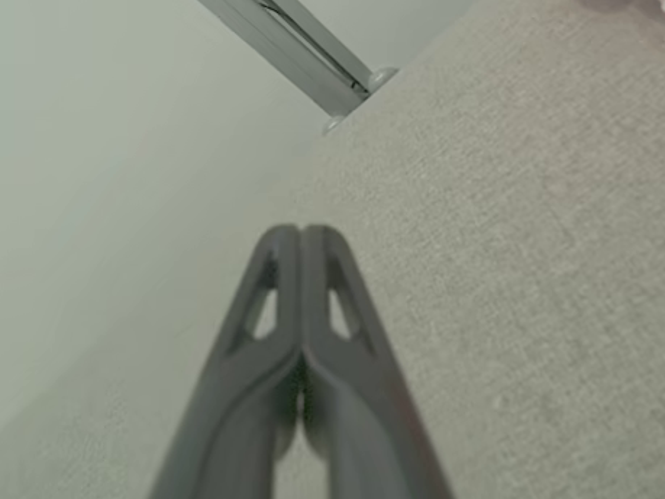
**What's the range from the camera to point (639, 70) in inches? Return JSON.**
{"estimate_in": 10.2}

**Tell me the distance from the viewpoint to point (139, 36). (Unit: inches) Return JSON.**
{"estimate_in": 27.3}

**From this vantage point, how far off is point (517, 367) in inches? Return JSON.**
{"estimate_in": 8.8}

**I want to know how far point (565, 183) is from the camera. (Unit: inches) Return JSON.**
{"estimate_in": 10.0}

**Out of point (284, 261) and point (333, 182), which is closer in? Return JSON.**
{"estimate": "point (284, 261)"}

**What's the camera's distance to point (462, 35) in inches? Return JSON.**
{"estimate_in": 15.8}

